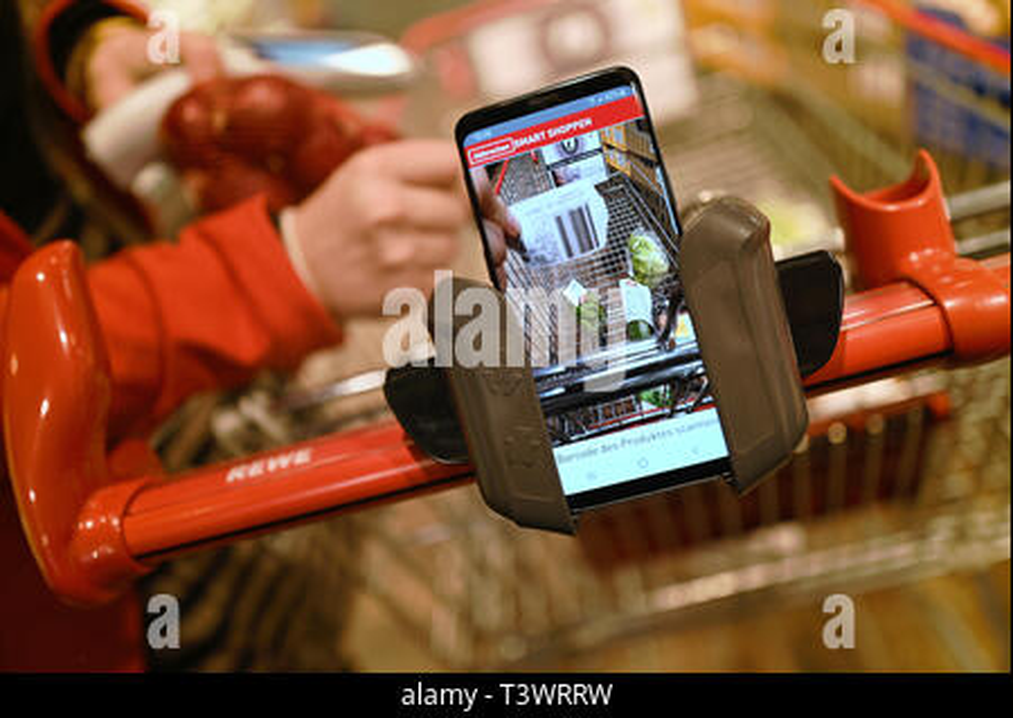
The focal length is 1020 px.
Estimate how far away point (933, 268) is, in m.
0.407
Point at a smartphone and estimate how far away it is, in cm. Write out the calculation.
Pixel: (595, 284)
Edge pixels: (545, 91), (653, 491)
Span in the image = √((653 - 545)² + (491 - 91)²) = 414 px
Real span ≈ 14.9 cm
Distance from the camera = focal length × real span / span in the image = 1020 × 14.9 / 414 = 36.7 cm
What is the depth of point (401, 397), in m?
0.386
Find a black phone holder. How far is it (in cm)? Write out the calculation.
Pixel: (732, 347)
Edge pixels: (417, 442), (840, 302)
Span in the image = √((840 - 417)² + (442 - 302)²) = 446 px
Real span ≈ 15.7 cm
Distance from the camera = focal length × real span / span in the image = 1020 × 15.7 / 446 = 35.9 cm
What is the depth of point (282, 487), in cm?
40.9
